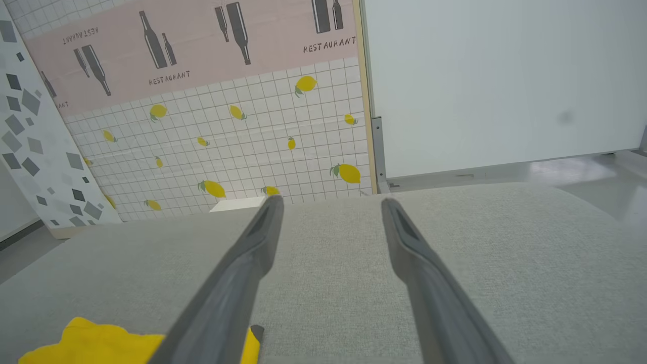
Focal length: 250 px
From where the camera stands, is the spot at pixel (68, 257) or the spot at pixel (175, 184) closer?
The spot at pixel (68, 257).
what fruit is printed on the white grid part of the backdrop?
yellow lemons
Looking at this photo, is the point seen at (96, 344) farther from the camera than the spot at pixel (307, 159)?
Nope.
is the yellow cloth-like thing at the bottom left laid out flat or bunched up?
bunched up
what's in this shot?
Two gripper fingers over a speckled grey surface with a yellow cloth-like item at the lower left, and behind it a patterned backdrop with lemons and bottles next to a plain white panel.
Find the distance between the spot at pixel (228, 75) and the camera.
0.858 meters.
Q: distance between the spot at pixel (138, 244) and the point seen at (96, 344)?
0.240 meters.
